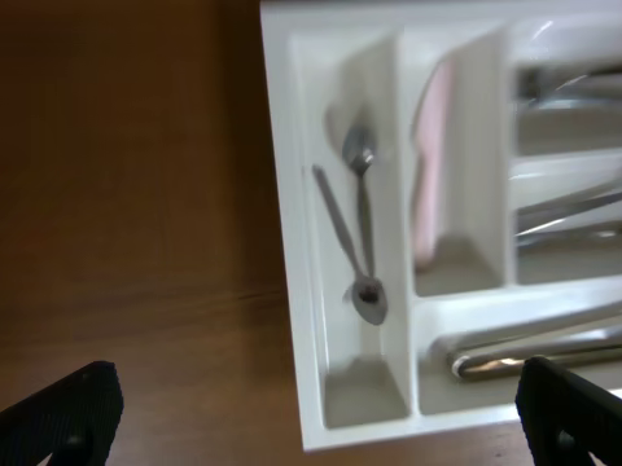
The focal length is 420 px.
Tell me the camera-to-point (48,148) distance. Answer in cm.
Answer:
34.7
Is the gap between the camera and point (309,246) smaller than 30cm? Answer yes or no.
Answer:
no
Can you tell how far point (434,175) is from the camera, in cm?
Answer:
36.2
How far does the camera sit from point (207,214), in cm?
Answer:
36.1
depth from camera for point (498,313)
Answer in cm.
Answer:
38.4
